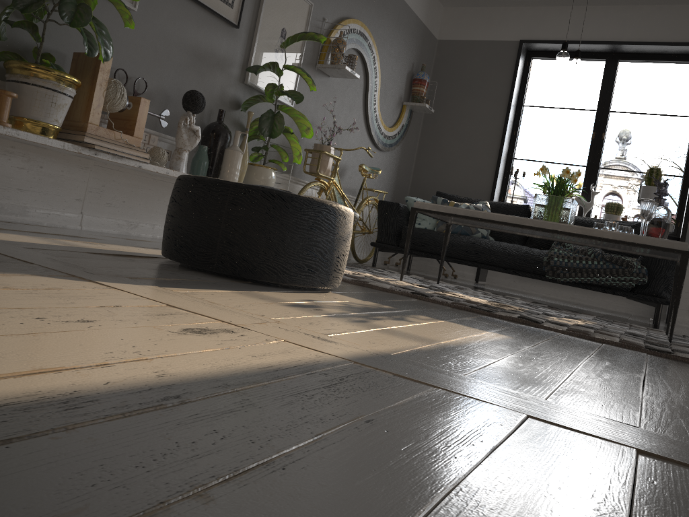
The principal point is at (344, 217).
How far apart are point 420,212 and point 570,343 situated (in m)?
1.61

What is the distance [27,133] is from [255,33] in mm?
1933

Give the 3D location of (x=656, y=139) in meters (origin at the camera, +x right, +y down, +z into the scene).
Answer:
(17.60, -4.41, 33.60)

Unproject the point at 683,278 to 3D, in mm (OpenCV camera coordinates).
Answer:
(1628, 291, 2861)

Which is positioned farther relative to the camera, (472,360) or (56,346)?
(472,360)

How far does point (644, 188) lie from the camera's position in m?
5.61

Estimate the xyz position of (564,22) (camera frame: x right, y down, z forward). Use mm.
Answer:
(2285, -2024, 6174)

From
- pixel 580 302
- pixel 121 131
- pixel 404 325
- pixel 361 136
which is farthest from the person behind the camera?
pixel 580 302

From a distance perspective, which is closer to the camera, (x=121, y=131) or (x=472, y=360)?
(x=472, y=360)

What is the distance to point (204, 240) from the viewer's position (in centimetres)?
206

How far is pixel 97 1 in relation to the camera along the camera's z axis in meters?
2.92

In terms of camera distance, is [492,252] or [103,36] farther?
[492,252]

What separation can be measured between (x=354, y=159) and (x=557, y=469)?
4865mm

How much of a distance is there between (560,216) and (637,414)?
242cm

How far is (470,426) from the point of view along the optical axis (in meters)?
0.82

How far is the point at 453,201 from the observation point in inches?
211

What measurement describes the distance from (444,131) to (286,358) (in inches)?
231

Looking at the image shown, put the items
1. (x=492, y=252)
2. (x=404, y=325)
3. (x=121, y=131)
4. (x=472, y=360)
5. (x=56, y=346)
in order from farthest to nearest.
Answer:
(x=492, y=252), (x=121, y=131), (x=404, y=325), (x=472, y=360), (x=56, y=346)

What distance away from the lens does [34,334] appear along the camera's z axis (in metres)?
0.86

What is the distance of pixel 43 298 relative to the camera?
1129mm

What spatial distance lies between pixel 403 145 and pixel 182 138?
3.51m

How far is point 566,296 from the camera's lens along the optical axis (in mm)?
6114

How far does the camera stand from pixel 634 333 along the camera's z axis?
9.59 feet
